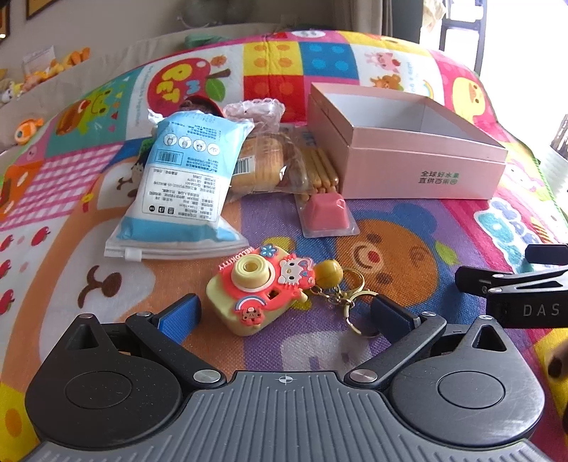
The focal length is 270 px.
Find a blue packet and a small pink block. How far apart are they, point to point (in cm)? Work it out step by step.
Blue packet: at (174, 219), depth: about 15.9 cm
Small pink block: at (324, 212), depth: about 19.8 cm
Difference in the image plane: about 10.0 cm
Depth difference = 19.8 - 15.9 = 3.9 cm
Total distance = sqrt(difference in the image plane^2 + depth difference^2) = sqrt(10.0^2 + 3.9^2) = 10.7 cm
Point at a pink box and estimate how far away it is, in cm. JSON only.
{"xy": [389, 143], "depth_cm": 19.8}
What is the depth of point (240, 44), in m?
0.391
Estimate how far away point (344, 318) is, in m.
0.149
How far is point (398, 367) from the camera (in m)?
0.064
